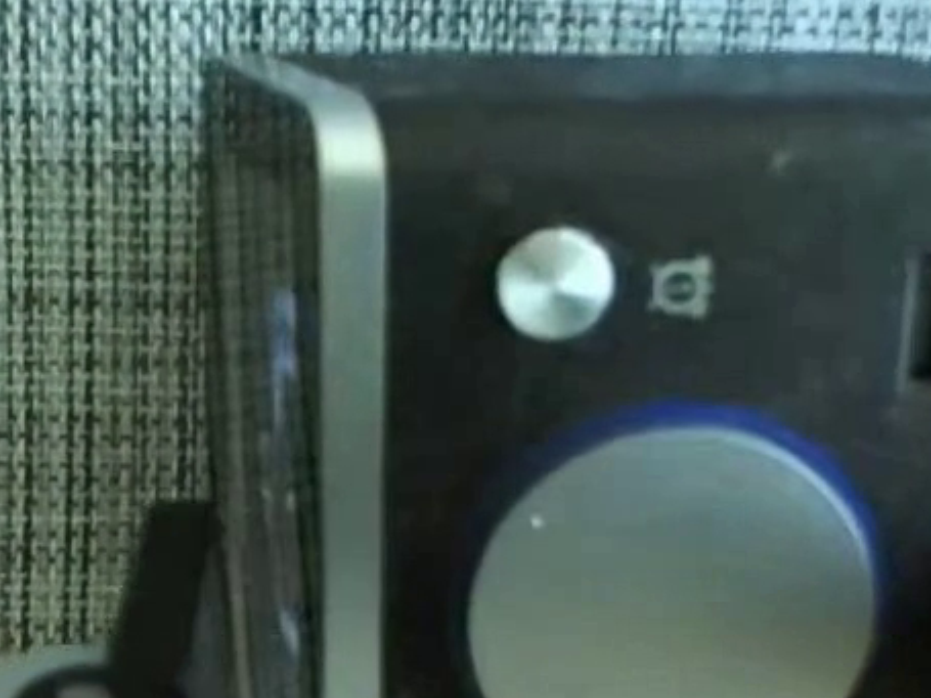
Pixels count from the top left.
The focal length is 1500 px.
**distance from camera to the round silver top disc @ (670,608), in centimetres?**
That's 14.1cm.

**From this photo, how wide is the small silver button @ (559,277), in centimetres?**
My estimate is 1.1cm.

**Estimate depth: the small silver button @ (559,277). Answer in centimetres.**
13.4cm from the camera.

**I'm wondering how far the round silver top disc @ (670,608) is from the small silver button @ (559,277). Answer in centimetres.**
About 3.3cm, straight-line.

